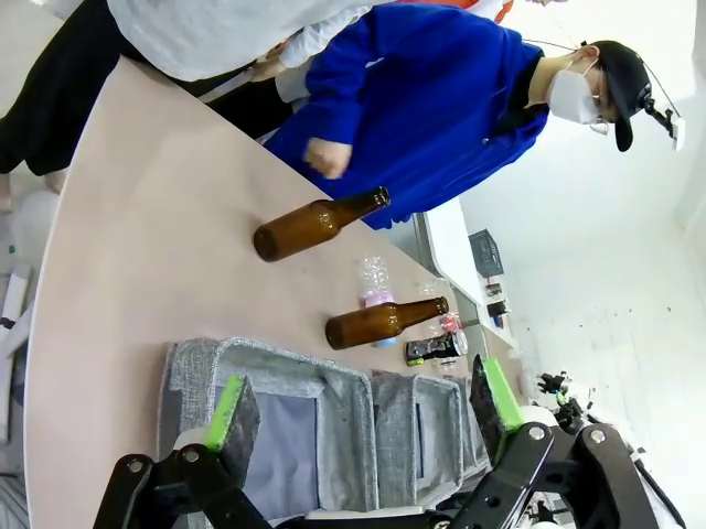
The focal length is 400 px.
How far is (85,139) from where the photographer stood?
33.1cm

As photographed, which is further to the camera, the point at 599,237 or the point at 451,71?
the point at 599,237

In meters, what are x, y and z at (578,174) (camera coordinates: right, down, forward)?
(1.570, -0.671, 2.425)

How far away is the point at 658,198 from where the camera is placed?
254.8cm

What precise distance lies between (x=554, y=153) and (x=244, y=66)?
228.9 cm

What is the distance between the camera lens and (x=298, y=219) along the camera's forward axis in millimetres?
494

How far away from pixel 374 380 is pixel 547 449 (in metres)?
0.559

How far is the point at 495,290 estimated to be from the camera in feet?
7.625

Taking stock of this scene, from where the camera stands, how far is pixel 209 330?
0.422 m

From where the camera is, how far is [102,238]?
33.2 cm

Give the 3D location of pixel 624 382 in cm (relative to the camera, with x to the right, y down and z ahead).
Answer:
(233.2, 96.7, 277.6)

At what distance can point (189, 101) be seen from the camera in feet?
1.589

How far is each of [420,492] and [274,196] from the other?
1.946ft

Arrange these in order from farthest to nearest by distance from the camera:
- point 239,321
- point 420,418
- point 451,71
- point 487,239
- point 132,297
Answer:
point 487,239 > point 420,418 > point 451,71 > point 239,321 > point 132,297

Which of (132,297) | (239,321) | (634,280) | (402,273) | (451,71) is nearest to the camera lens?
(132,297)

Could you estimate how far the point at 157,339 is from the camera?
360mm

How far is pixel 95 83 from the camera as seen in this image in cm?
44.2

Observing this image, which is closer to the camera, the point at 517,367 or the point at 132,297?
the point at 132,297

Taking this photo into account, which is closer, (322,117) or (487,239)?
(322,117)

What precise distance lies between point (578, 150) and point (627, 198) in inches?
33.52

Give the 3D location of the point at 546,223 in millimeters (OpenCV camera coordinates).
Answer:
(1604, -396, 3040)

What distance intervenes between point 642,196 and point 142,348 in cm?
341.2

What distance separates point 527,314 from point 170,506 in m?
3.797
